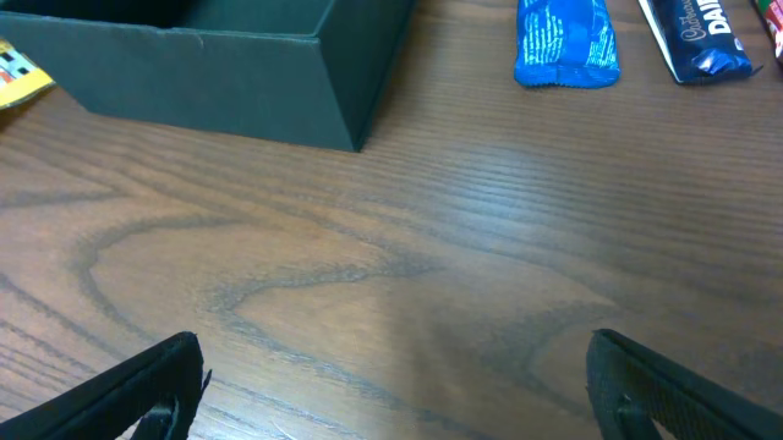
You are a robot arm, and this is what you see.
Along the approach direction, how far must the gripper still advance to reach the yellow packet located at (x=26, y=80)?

238 millimeters

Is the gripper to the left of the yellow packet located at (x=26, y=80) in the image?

no

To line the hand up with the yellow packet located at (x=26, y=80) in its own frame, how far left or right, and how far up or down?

273 millimeters left / 43 millimeters up

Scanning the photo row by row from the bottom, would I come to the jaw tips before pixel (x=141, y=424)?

no

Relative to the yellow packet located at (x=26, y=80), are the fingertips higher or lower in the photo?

lower

